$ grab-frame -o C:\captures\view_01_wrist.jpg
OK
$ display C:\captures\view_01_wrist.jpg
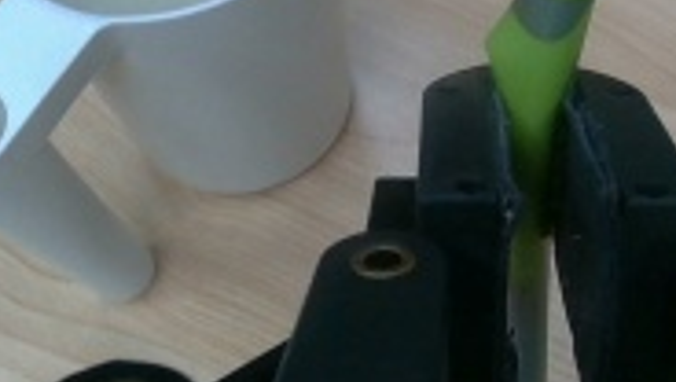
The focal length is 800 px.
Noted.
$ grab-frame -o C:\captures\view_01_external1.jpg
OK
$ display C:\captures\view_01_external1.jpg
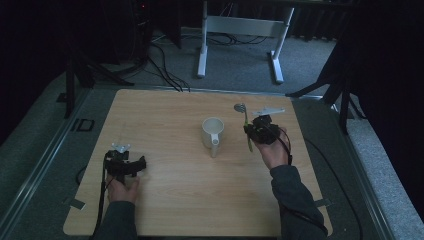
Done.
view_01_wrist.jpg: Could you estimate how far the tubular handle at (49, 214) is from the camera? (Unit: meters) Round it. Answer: about 0.18 m
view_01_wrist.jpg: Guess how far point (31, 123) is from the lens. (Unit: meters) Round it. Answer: about 0.16 m
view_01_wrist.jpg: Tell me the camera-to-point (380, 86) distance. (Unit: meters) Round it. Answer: about 0.27 m
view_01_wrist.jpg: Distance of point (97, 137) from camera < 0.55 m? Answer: yes
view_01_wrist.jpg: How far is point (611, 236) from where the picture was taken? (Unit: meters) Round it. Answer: about 0.08 m
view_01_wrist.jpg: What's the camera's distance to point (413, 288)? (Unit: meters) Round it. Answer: about 0.07 m
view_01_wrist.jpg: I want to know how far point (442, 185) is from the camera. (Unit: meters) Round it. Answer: about 0.08 m
